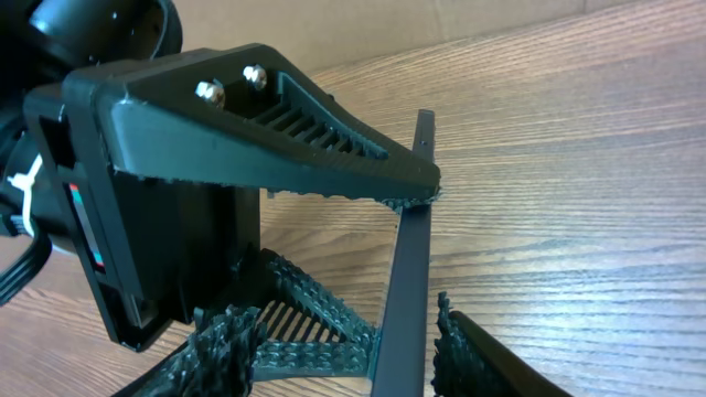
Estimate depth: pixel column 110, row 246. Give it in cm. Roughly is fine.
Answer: 10 centimeters or so.
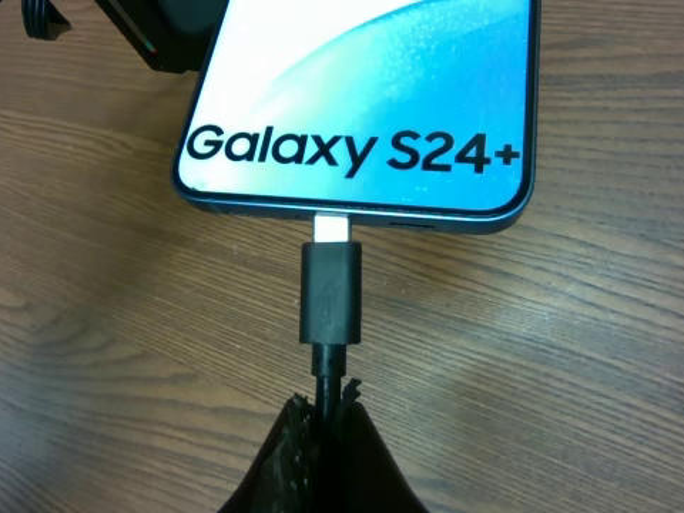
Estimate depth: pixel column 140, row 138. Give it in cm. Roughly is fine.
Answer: 39 centimeters or so.
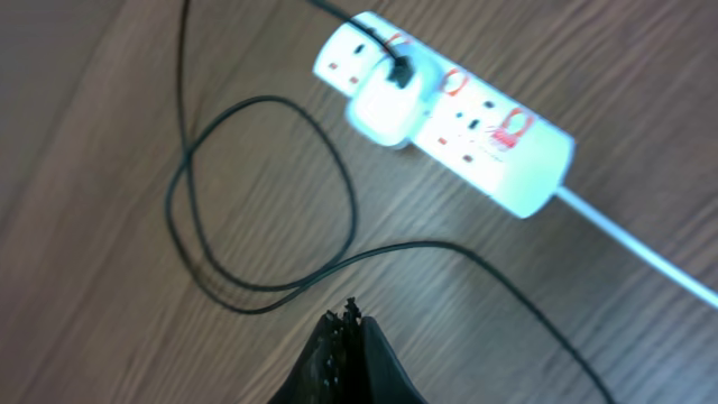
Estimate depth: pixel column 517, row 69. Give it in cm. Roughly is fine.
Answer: 27 centimeters or so.
